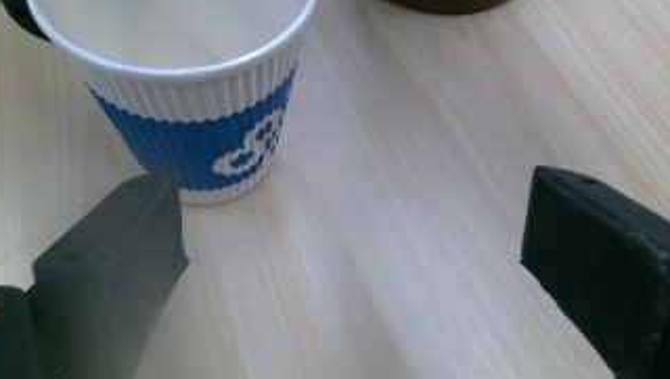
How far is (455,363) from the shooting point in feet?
0.56

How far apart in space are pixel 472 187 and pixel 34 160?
193mm

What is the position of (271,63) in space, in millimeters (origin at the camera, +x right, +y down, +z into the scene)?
(-17, -33, 117)

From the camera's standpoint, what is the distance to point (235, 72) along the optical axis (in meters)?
0.11

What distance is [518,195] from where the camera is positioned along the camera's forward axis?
19.6 cm

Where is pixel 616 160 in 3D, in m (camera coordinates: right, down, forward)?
(0.123, -0.013, 0.204)

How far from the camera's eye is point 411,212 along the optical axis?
192 millimetres

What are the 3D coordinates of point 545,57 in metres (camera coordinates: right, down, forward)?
(0.104, -0.066, 0.227)

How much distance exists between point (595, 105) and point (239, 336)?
0.620 ft

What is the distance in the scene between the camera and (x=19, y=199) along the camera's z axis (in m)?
0.19

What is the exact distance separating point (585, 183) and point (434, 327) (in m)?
0.10

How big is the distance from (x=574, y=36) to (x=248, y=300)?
20.5 centimetres

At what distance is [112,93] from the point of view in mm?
116

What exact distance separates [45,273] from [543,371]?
6.52 inches

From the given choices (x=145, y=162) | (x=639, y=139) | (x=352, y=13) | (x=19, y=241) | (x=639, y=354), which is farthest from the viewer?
(x=352, y=13)

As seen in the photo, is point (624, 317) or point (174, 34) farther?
point (174, 34)

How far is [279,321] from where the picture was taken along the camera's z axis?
0.17 meters

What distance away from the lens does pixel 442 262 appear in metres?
0.18

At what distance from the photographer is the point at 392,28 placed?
23.2cm

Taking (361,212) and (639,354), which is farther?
(361,212)

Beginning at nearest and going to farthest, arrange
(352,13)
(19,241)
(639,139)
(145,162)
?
1. (145,162)
2. (19,241)
3. (639,139)
4. (352,13)

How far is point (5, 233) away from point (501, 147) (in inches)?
8.47
